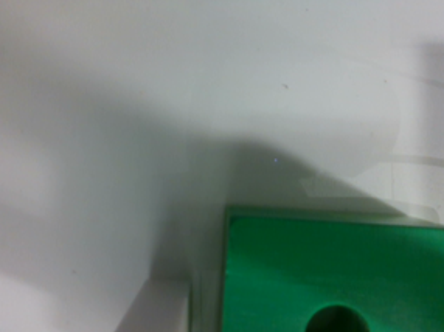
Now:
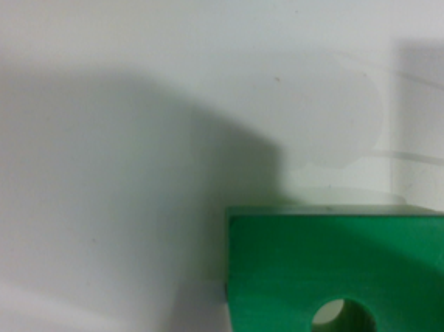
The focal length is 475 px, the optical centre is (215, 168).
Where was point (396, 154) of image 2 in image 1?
[418, 159]
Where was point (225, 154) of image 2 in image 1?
[227, 161]
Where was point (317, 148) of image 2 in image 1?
[329, 153]
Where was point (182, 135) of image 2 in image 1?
[179, 140]
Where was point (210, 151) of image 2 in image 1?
[210, 157]
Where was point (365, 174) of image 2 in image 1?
[383, 182]
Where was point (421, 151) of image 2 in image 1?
out of view
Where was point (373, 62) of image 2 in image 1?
[391, 58]
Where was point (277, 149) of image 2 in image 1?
[284, 155]
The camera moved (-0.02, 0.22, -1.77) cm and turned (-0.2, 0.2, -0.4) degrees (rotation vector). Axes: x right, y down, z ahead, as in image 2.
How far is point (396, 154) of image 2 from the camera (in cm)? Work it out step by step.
Match in image 1: (418, 159)
Lens distortion: small
Without the rotation = (418, 159) rotated by (0.2, -0.2, 0.4) degrees = (416, 159)
Parallax in x = 416 − 396 = 20 px
Pixels from centre = 416 − 215 = 201 px
Depth = (focal length × move right − pixels from centre × move ahead) / parallax = (475 × (-0.02) − 201 × (-1.77)) / 20 = (-9.5 − (-355.77)) / 20 = 346.27 / 20 = 17.3 cm
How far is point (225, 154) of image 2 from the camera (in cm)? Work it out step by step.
Match in image 1: (227, 161)
Lens distortion: small
Without the rotation = (227, 161) rotated by (0.2, -0.2, 0.4) degrees = (225, 159)
Parallax in y = 159 − 154 = 5 px, too small to triangulate
Estimated depth ≈ 17.6 cm
